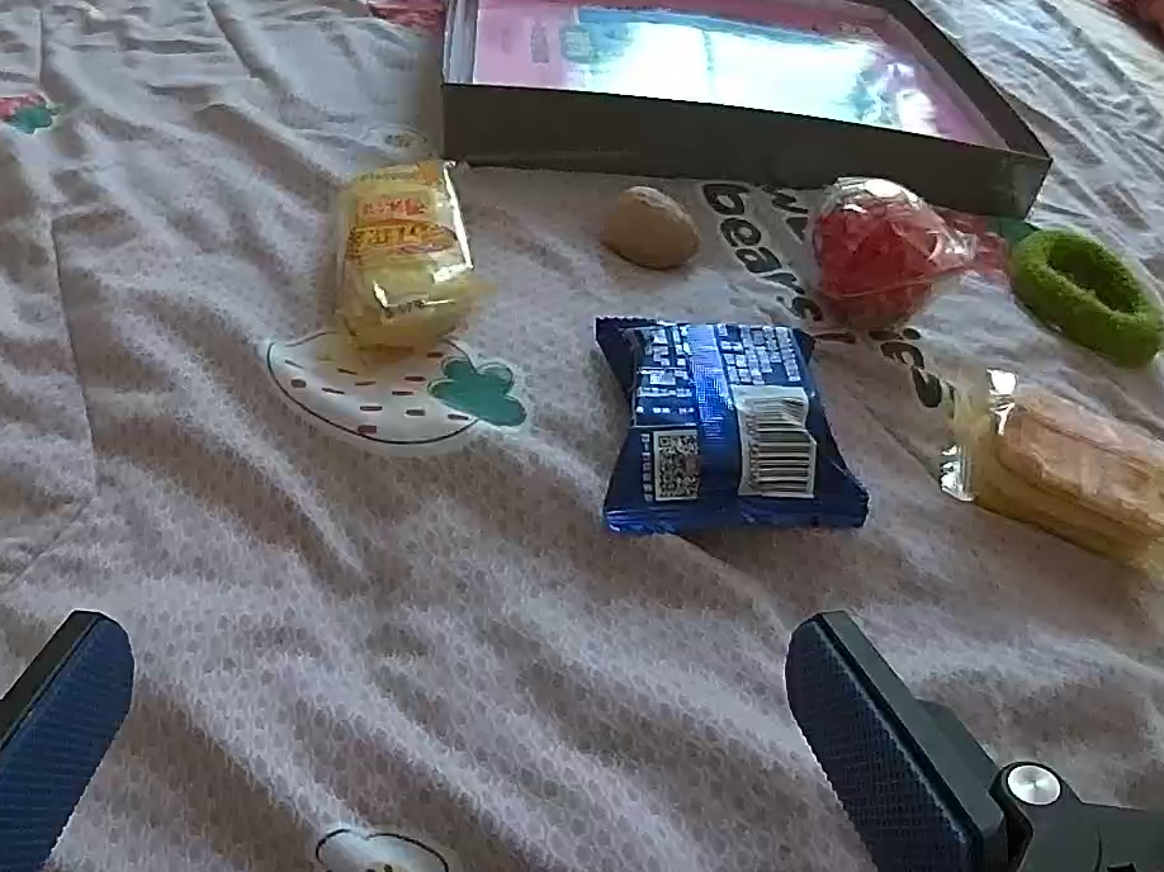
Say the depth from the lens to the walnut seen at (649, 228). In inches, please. ~11 inches.
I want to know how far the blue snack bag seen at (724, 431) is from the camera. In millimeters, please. ~196 millimeters.
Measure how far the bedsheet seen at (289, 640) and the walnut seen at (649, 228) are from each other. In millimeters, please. ~191 millimeters.
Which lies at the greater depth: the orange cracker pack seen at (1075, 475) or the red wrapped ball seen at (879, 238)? The red wrapped ball.
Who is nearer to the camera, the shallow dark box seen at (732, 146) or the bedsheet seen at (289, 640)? The bedsheet.
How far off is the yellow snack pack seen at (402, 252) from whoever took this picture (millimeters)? ~239 millimeters.
